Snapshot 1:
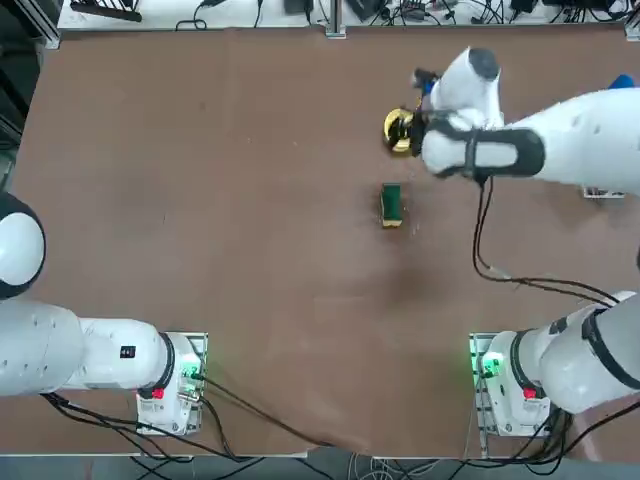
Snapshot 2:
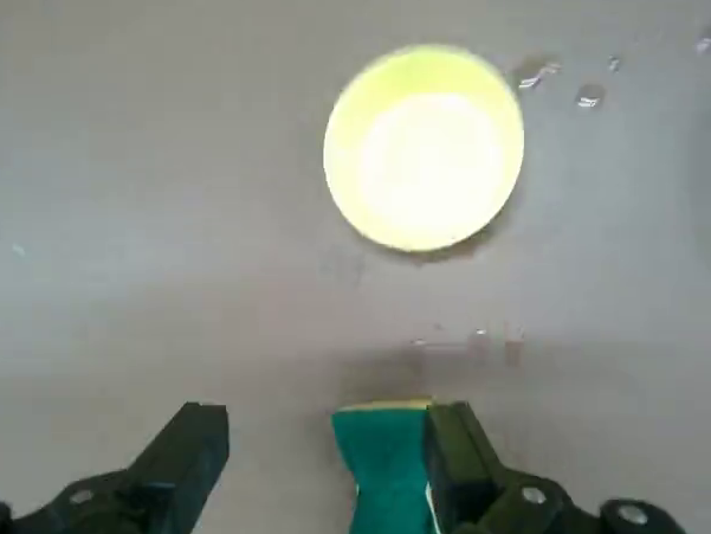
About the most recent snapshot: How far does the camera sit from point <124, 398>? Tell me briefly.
Measured from the camera, point <124, 398> is 39.0 cm away.
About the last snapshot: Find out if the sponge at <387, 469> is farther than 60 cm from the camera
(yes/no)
No
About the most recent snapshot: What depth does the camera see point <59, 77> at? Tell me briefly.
Point <59, 77> has a depth from the camera of 40.4 cm.
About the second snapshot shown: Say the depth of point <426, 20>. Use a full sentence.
From the look of it, point <426, 20> is 31.7 cm from the camera.
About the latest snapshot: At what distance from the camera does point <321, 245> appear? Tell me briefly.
The distance between the lens and point <321, 245> is 34.0 cm.
